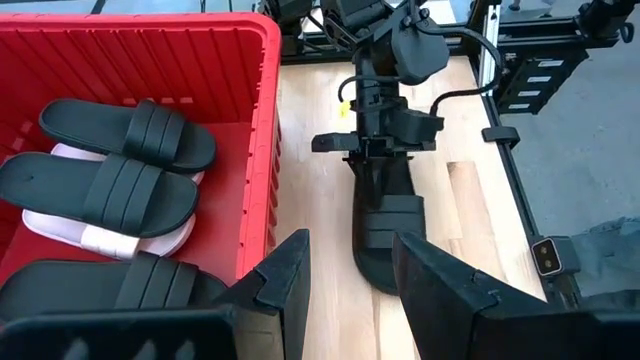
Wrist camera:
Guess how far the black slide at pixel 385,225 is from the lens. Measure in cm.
around 42.9 centimetres
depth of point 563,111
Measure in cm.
around 171.8 centimetres
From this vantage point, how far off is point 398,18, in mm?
around 332 millimetres
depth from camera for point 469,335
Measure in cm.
around 6.1 centimetres
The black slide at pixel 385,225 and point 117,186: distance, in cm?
around 34.6 centimetres
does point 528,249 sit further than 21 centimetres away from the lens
yep
